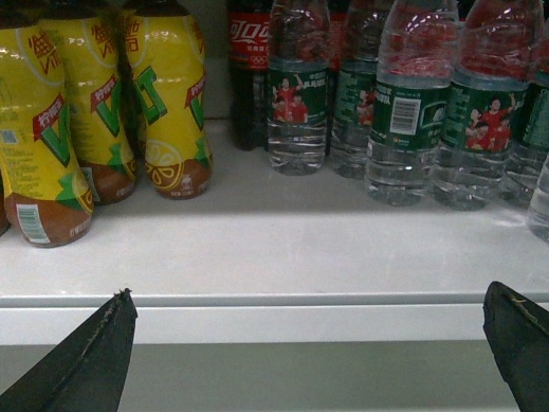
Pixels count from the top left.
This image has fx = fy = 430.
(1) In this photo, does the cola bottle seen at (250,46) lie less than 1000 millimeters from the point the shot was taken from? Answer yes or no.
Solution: Yes.
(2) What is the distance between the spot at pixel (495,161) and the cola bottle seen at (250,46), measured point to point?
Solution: 271 millimeters.
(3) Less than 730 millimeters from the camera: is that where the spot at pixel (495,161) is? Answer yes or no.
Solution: Yes.
